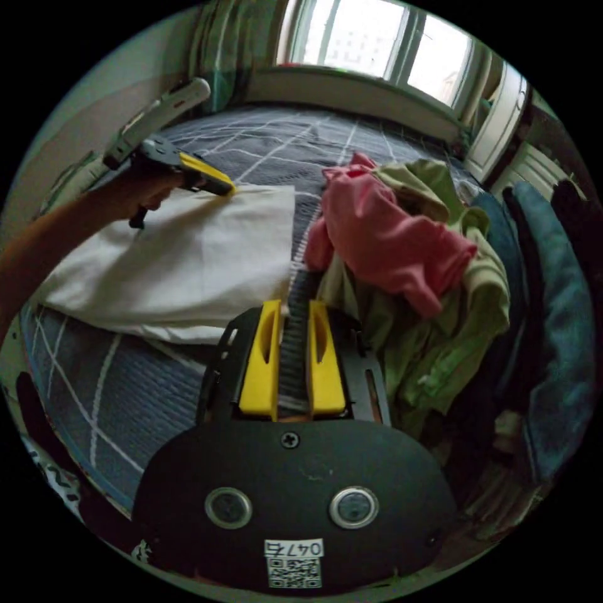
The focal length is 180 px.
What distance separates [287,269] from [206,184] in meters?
0.180

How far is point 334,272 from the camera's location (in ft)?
0.532

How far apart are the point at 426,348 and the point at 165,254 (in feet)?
1.034

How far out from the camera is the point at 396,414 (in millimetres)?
124

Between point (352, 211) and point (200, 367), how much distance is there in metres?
0.196

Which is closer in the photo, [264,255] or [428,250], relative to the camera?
[428,250]

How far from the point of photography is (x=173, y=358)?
0.157 meters

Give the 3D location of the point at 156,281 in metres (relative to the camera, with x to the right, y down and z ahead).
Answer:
(-0.188, -0.031, 0.180)

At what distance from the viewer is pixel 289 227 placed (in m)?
0.245

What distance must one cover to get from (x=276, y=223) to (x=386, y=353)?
8.80 inches

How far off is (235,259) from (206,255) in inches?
1.59

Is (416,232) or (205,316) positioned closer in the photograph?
(416,232)

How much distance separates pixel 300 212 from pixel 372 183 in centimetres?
17.7

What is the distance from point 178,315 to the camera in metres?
0.171

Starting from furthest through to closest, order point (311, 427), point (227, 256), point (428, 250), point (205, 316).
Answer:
point (227, 256), point (205, 316), point (428, 250), point (311, 427)

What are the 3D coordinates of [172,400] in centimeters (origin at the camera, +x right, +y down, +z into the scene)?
(-13.6, 9.9, 13.9)

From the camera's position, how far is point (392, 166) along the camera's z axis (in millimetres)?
171

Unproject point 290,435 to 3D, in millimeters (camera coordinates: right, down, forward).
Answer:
(-4, 40, 46)

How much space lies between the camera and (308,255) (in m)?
0.194

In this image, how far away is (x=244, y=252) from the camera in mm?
215

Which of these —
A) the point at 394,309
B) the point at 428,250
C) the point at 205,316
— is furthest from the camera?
the point at 205,316

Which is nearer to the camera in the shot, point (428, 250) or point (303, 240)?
point (428, 250)

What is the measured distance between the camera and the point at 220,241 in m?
0.215
